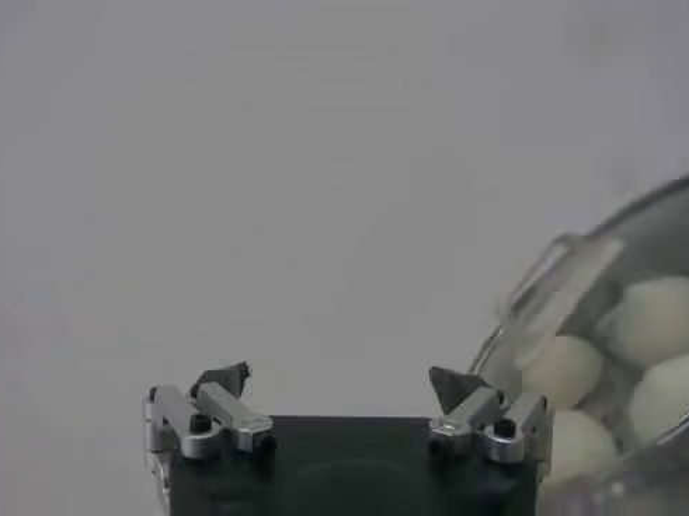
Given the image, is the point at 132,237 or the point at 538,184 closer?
the point at 132,237

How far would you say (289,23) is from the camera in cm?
55.0

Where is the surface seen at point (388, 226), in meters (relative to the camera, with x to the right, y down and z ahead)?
(0.052, -0.038, 0.566)

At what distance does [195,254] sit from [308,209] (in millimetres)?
143

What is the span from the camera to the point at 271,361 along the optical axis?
550 millimetres

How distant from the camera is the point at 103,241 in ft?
1.73

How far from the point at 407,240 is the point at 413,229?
0.050ft

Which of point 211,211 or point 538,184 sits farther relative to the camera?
point 538,184

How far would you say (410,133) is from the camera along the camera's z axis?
0.57 m

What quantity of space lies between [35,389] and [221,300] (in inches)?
9.45

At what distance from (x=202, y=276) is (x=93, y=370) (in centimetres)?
17.0

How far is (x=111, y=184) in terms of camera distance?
0.53 m

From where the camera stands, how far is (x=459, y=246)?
57.7cm

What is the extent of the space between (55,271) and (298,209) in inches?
11.53

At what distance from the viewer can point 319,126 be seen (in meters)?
0.56

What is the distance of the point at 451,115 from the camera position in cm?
57.5

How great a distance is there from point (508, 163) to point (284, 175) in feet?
0.91

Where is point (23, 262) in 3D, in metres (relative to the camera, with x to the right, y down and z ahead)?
(-0.374, 0.006, 0.516)

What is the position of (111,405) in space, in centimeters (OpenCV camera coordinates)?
(-27.6, 17.5, 52.9)

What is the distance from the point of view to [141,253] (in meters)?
0.53
